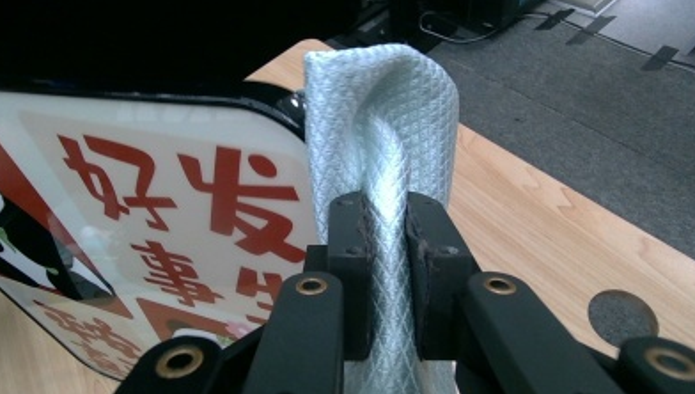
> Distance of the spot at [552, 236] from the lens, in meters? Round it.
0.36 m.
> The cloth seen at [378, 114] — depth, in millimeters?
100 mm.
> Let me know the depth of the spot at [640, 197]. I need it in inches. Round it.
40 in.
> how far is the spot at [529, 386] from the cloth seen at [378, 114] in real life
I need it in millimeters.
70 mm.
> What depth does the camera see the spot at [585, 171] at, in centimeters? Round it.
109 cm.
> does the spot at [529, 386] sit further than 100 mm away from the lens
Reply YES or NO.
NO.
